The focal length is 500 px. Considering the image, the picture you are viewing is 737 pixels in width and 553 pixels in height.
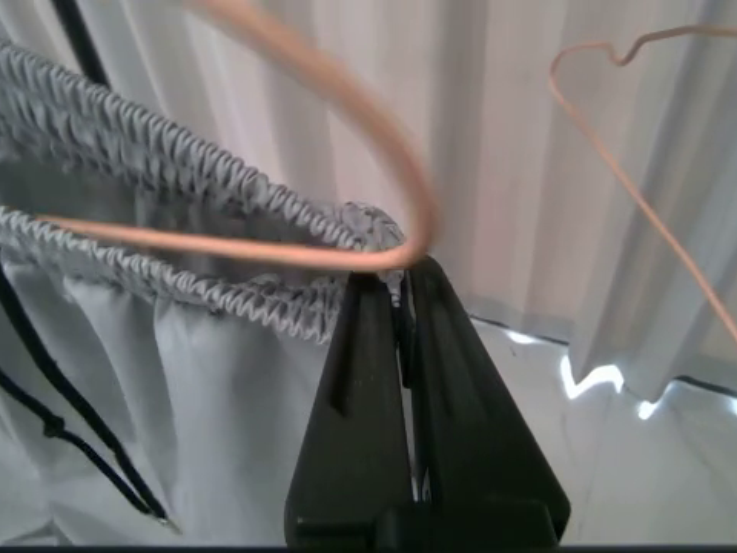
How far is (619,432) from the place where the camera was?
1.182 m

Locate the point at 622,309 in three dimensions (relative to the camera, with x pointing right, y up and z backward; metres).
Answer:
(0.573, -0.075, -1.145)

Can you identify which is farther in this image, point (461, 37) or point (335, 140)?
point (335, 140)

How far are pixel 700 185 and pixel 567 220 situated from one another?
0.267 metres

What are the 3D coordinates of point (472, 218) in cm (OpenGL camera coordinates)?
(25.4, 14.1, -124.6)

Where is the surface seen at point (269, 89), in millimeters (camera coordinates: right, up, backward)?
(-246, 460, -1223)

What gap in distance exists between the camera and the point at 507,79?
0.993 m

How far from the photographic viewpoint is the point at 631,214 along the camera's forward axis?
1022 millimetres

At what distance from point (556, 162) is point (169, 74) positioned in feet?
3.518

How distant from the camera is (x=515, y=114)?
1030 mm

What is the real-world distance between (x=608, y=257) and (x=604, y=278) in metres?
0.054

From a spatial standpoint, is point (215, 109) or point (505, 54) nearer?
point (505, 54)

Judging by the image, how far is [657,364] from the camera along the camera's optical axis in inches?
45.28

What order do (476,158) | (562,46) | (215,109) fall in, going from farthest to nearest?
1. (215,109)
2. (476,158)
3. (562,46)

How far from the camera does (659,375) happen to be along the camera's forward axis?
116.1cm

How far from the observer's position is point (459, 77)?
1018mm

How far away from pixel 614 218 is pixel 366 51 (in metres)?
0.641

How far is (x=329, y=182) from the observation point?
139.6cm

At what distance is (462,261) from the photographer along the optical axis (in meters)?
1.335

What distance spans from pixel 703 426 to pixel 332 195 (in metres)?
1.079

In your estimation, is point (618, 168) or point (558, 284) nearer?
point (618, 168)

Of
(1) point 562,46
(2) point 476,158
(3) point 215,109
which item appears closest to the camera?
(1) point 562,46

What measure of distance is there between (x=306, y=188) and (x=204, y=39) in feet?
1.548
